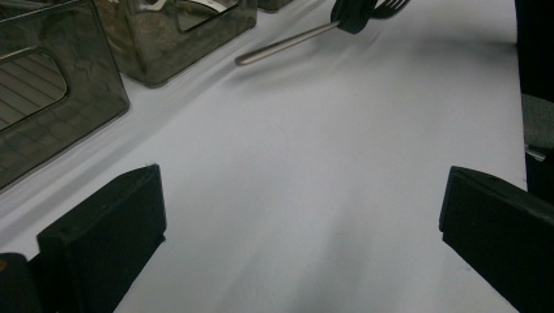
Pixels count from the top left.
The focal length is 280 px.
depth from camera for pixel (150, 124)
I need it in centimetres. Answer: Roughly 19.7 cm.
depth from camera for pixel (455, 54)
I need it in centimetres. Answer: Roughly 30.6 cm.
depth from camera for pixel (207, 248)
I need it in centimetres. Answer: Roughly 14.4 cm.
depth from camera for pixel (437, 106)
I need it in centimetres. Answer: Roughly 24.1 cm.
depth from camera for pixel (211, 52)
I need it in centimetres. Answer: Roughly 26.2 cm.
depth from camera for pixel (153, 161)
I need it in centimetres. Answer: Roughly 17.7 cm.
